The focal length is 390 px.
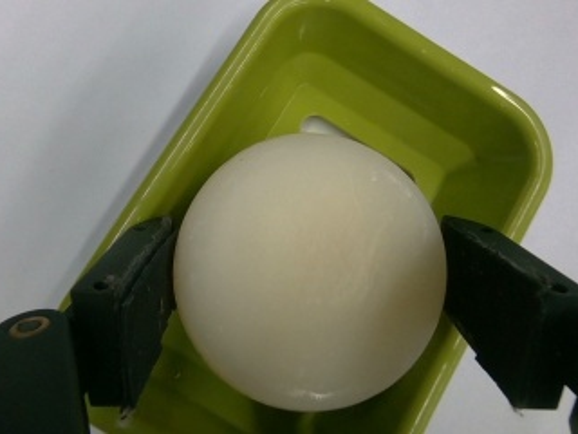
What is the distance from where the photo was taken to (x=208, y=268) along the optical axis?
77 mm

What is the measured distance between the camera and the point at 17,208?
0.408ft

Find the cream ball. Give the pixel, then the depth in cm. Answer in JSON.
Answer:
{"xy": [309, 272], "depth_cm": 7.6}

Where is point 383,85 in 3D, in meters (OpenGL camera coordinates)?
(0.030, 0.042, -0.125)

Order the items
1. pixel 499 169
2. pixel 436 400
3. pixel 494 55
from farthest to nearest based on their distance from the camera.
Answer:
pixel 494 55 > pixel 499 169 > pixel 436 400

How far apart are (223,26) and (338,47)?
48 millimetres

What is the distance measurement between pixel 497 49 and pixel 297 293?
13.9cm

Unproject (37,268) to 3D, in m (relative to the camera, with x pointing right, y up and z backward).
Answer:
(-0.082, -0.017, -0.123)

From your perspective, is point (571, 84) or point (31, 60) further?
point (571, 84)

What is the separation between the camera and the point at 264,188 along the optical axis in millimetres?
79

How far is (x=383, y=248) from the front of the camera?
0.256 ft

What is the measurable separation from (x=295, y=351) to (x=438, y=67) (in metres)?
0.089

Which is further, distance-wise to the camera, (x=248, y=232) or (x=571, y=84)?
(x=571, y=84)

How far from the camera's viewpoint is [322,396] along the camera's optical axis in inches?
2.95

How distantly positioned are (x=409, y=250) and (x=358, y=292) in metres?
0.013

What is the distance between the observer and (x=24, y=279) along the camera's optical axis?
0.401 feet

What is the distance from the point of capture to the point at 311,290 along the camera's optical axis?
0.076m

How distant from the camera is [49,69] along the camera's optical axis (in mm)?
131
